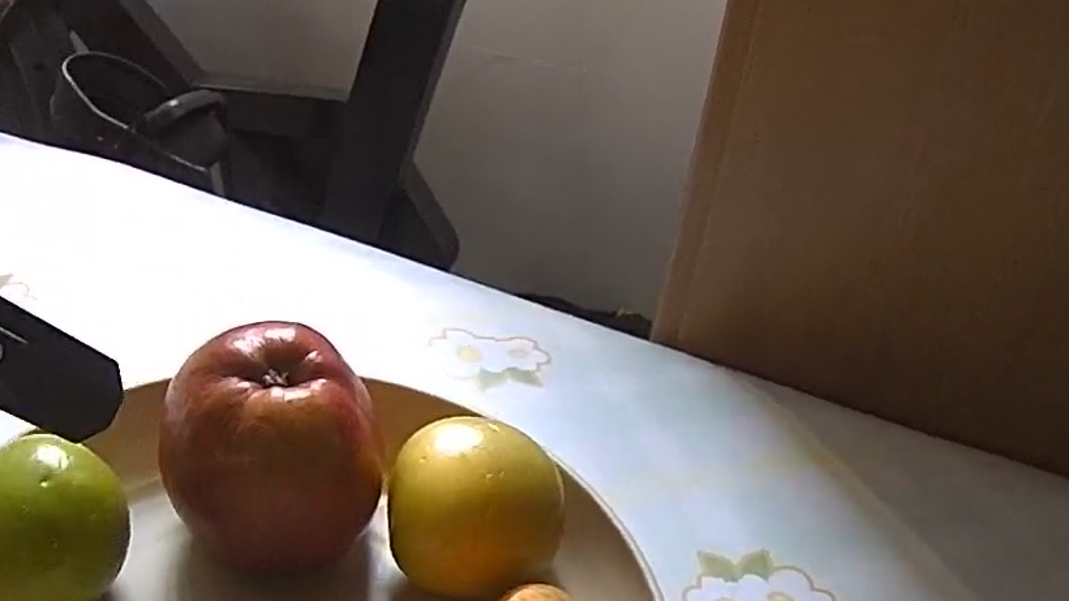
Quick check: width of the red apple at (x=269, y=442)?
A: 1 centimetre
B: 2 centimetres
C: 3 centimetres
D: 6 centimetres
Answer: D: 6 centimetres
Calculate the distance from the red apple at (x=269, y=442) to the green fruit at (x=44, y=507).
A: 6 centimetres
B: 3 centimetres
C: 1 centimetre
D: 12 centimetres
Answer: A: 6 centimetres
